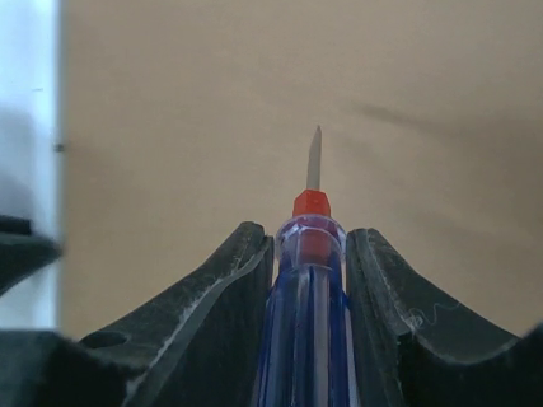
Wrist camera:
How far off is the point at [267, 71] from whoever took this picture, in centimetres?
27.3 centimetres.

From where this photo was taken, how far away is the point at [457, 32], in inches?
9.3 inches.

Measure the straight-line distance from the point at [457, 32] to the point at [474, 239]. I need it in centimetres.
9.4 centimetres.

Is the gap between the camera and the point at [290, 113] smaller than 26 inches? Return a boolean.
True

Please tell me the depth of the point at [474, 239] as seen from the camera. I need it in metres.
0.248 metres.

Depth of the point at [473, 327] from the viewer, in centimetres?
7.5 centimetres.

